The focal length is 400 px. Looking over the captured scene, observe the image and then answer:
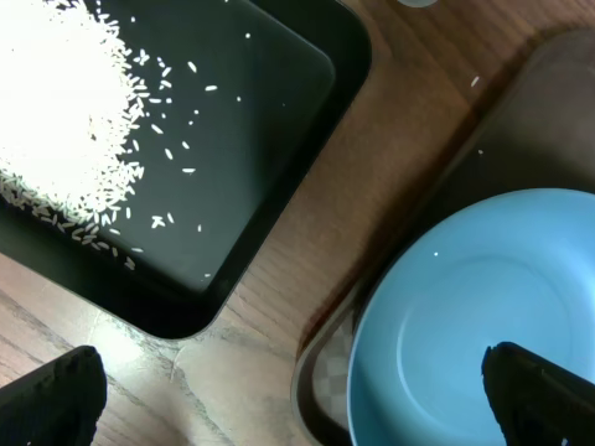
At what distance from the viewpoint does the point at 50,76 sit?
0.215 m

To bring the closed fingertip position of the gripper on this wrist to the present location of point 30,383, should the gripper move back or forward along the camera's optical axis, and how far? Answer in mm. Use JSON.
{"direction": "back", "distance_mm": 22}

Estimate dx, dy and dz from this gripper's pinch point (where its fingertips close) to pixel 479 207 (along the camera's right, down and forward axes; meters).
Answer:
(0.090, -0.041, 0.100)

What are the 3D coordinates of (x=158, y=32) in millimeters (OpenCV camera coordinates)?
(-77, -105, 220)

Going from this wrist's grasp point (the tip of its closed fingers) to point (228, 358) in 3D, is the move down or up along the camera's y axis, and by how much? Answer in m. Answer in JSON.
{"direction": "down", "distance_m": 0.048}

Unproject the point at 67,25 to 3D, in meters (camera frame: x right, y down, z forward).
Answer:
(-0.125, -0.107, 0.215)

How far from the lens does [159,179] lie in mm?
226

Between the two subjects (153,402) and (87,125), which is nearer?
(87,125)

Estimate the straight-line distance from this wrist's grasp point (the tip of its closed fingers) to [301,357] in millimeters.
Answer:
154

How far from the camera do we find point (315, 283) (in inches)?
9.61

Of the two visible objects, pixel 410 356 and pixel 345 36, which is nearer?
pixel 345 36

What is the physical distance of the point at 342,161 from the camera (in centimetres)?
23.9

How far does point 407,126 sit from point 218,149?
0.367 feet

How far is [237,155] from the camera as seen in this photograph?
22.9 cm

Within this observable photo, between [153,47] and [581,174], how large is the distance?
0.881 ft

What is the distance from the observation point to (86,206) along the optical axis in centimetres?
22.3

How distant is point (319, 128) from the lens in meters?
0.230

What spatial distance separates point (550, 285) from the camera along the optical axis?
0.839 ft

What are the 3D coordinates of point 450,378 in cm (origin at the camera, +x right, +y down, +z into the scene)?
(9.7, 9.9, 25.6)

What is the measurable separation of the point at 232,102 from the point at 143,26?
6.3cm

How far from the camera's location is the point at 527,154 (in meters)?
0.248

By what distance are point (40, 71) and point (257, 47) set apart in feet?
0.389

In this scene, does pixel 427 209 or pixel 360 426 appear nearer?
pixel 360 426

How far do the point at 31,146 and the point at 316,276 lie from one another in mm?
176

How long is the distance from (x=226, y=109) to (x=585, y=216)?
0.675ft
